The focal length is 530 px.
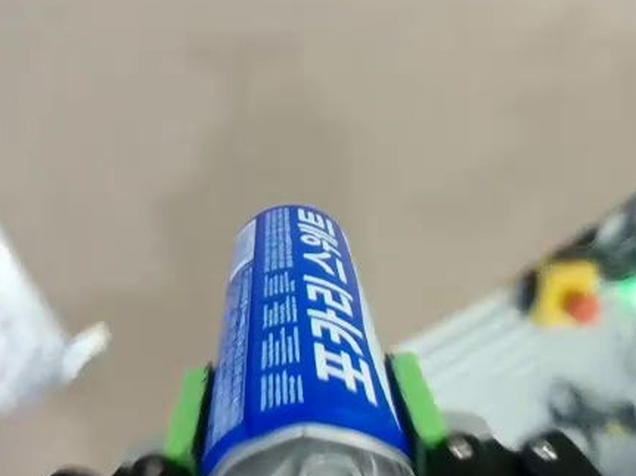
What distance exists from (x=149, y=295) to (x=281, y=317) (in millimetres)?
321

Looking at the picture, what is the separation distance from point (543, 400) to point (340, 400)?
70.0 centimetres

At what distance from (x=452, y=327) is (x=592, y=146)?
284 mm

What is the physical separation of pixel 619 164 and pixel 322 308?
47.5 centimetres

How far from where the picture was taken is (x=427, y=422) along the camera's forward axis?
0.11 metres

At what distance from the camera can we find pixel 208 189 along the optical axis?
419 mm

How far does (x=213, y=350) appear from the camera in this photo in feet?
1.47

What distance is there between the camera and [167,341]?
44.0cm

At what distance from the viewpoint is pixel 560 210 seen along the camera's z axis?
0.48m

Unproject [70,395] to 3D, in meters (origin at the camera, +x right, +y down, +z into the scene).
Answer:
(-0.224, 0.144, 0.433)

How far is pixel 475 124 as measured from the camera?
0.45 meters

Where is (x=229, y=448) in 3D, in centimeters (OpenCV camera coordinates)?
(-1.8, 4.4, 10.4)

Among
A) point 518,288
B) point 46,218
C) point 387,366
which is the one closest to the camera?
point 387,366

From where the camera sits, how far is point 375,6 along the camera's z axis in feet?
1.35

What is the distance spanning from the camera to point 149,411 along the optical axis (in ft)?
1.48

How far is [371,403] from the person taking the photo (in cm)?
11.5

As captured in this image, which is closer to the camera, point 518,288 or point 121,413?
point 121,413

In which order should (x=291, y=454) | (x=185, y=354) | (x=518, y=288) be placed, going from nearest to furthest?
1. (x=291, y=454)
2. (x=185, y=354)
3. (x=518, y=288)

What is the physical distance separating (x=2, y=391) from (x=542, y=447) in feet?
1.55

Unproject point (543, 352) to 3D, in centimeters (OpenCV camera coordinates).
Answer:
(31.3, 15.8, 68.2)

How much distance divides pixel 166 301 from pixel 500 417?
50.6 centimetres

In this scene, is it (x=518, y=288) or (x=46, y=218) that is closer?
(x=46, y=218)
